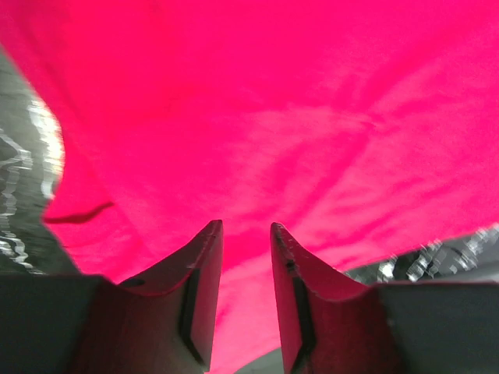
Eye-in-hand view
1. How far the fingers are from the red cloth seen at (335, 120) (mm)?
~139 millimetres
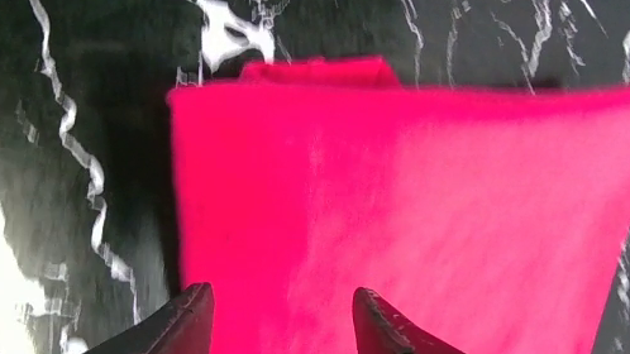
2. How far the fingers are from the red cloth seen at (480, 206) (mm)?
~103 millimetres
